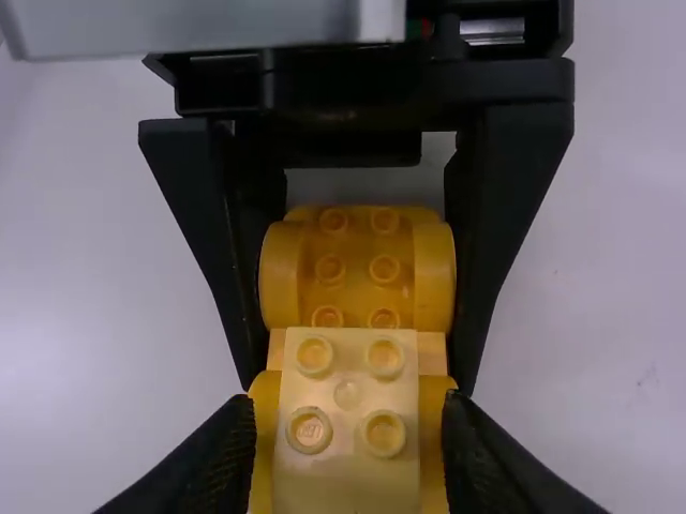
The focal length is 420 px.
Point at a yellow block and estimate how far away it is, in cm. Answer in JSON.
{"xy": [339, 267], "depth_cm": 10.6}
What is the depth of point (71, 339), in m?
0.15
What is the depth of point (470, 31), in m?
0.09
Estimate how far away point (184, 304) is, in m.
0.15
